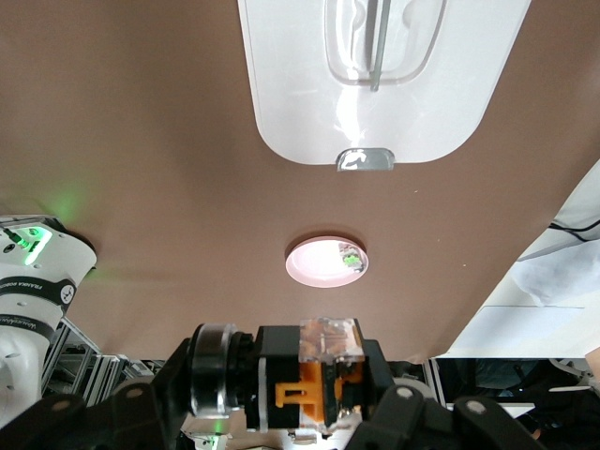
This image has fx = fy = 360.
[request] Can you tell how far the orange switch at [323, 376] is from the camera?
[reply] 12.4 centimeters
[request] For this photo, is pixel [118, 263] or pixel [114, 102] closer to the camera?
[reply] pixel [114, 102]
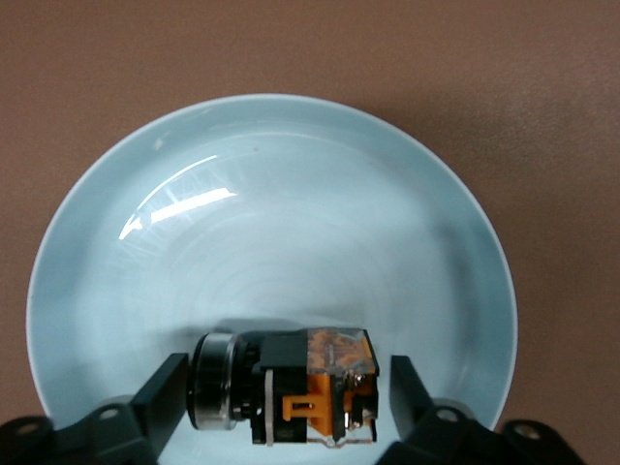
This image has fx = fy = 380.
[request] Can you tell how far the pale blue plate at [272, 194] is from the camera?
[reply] 14.6 centimeters
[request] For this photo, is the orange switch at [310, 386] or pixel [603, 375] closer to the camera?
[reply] the orange switch at [310, 386]
